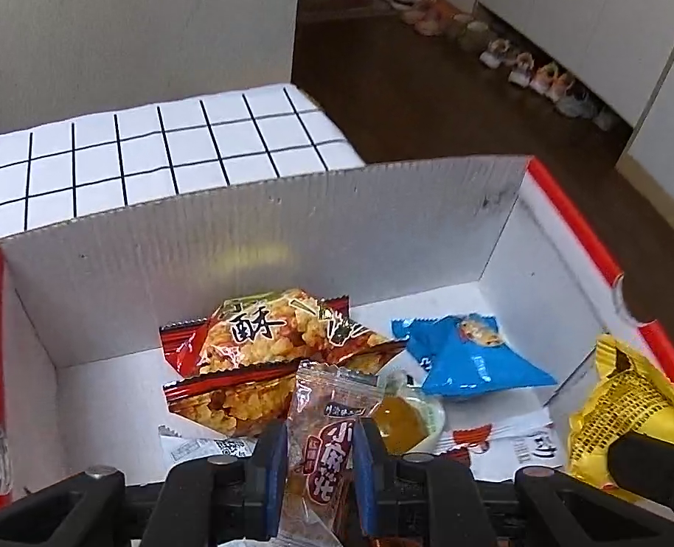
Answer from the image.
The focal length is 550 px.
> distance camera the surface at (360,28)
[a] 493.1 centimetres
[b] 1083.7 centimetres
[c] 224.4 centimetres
[c] 224.4 centimetres
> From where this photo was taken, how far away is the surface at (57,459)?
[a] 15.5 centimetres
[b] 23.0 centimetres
[b] 23.0 centimetres
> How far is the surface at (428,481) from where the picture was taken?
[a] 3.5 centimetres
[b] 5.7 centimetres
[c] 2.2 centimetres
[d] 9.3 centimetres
[d] 9.3 centimetres
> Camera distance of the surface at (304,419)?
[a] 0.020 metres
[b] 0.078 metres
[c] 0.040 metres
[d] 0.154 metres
[d] 0.154 metres
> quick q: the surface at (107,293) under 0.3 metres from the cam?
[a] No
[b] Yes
[b] Yes
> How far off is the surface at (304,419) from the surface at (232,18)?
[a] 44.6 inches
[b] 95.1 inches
[a] 44.6 inches
